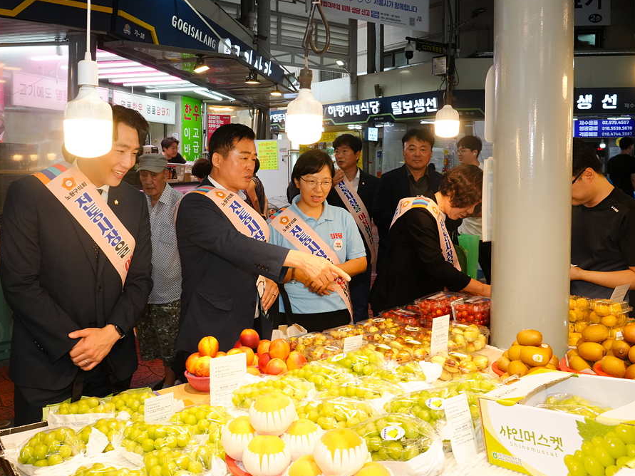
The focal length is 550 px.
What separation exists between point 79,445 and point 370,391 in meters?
0.89

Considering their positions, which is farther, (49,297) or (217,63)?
(217,63)

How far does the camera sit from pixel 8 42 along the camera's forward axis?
546 cm

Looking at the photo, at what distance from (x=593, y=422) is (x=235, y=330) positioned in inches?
68.3

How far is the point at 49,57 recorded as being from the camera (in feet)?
17.2

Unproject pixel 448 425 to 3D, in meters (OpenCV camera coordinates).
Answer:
(0.36, 0.52, 1.51)

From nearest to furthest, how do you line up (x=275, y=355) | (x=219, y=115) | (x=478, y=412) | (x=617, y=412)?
(x=617, y=412) < (x=478, y=412) < (x=275, y=355) < (x=219, y=115)

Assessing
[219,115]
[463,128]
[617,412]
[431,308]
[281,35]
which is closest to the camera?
[617,412]

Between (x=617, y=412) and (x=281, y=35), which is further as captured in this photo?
(x=281, y=35)

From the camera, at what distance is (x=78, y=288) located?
227 cm

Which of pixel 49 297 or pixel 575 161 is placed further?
pixel 575 161

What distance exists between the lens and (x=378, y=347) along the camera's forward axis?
225cm

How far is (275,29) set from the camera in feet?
53.1

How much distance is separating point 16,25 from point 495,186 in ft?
13.7

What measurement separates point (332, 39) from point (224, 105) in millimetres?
7146

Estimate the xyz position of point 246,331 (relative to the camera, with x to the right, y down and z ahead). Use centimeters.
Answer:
(-31, 41, 238)

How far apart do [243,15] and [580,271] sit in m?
8.17

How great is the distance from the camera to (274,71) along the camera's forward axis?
8.15m

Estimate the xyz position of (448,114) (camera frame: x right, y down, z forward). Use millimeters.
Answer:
(1528, -1441, 6393)

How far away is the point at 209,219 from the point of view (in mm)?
2648

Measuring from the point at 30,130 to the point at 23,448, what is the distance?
15.3 feet

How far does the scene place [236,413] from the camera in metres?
1.77

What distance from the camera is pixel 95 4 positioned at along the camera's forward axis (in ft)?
14.7
